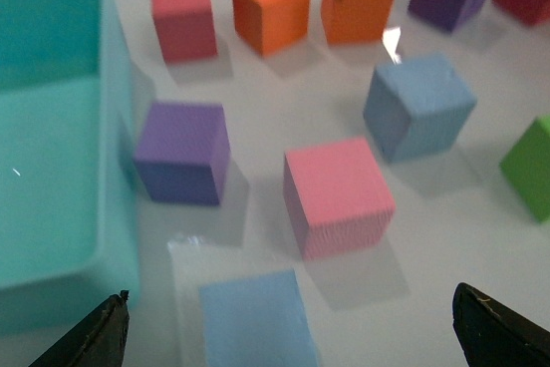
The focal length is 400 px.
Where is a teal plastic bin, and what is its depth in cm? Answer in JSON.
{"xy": [31, 213], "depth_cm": 34.4}
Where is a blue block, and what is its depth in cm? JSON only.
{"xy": [259, 343], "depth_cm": 21.7}
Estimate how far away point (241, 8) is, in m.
0.414
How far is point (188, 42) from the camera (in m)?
0.411
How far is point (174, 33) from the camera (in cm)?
39.9
